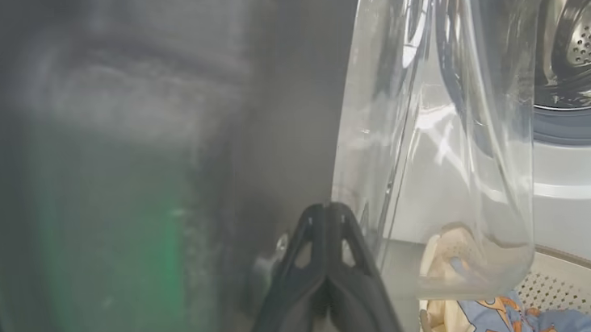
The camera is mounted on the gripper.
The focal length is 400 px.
Based on this photo, what's the distance between point [560, 14] and point [489, 325]? I need it in centimeters. Answer in JSON. Answer: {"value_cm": 39.6}
what depth is point [546, 62] at
I need it in centimeters. Answer in JSON. Answer: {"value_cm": 46.0}
Along the viewing direction, how far away is point [560, 14]? I need it in centimeters. Answer in JSON. Answer: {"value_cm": 42.1}
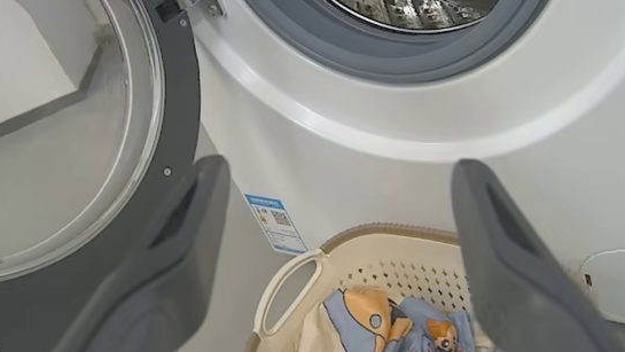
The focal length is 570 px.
Based on this photo, what's the distance between the basket at [278, 283] and point [586, 64]? I need it in centimeters. Answer in JSON. Answer: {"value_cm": 34.8}
what depth is the basket at [278, 283] at
I need it in centimeters. Answer in JSON. Answer: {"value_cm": 57.7}
Along the viewing direction, how far away is point [212, 62]? I need it in centimeters. Answer in JSON. Answer: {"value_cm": 59.8}
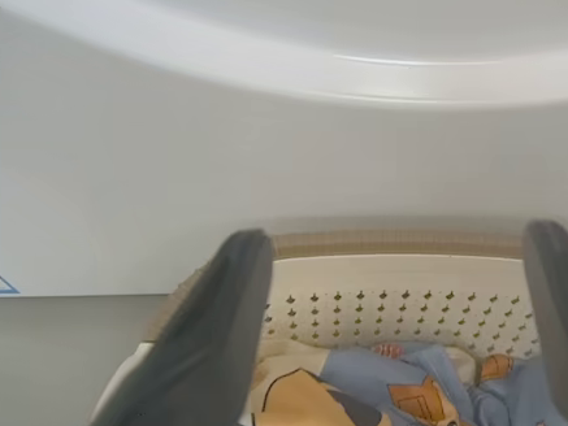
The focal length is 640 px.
Based on this photo, what's the distance between point [374, 281] and point [129, 161]? I need it in centimeters. Answer in JSON. Answer: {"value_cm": 13.6}
what depth is point [475, 92] at
I need it in centimeters. Answer in JSON. Answer: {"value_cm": 25.2}
Along the viewing direction, how far away is point [374, 281]? I need it in centimeters. Answer in JSON. Answer: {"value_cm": 34.3}
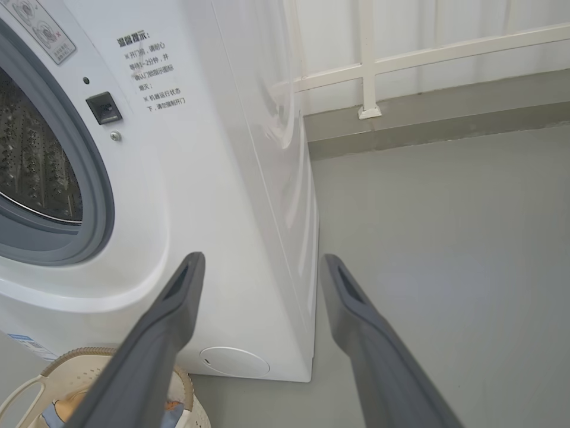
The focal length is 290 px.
Based on this photo, what's the distance between the white railing at [367, 59] and point [9, 289]? I need it in centimeters. Answer in JSON. Answer: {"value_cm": 100.4}
what depth is the white railing at [367, 59] at
I need it in centimeters. Answer in JSON. Answer: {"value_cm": 88.5}
Along the viewing direction, how far away is point [553, 27]? I need it in centimeters. Answer in JSON. Answer: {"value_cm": 81.9}
